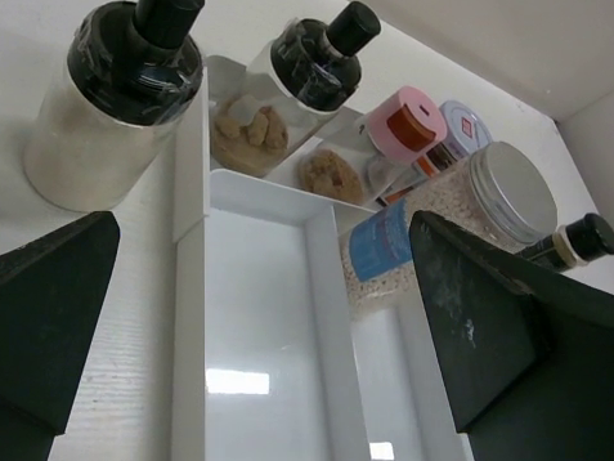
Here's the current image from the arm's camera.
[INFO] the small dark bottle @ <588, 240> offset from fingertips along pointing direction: 5.7 inches
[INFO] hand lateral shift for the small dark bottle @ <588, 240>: right by 10.9 inches
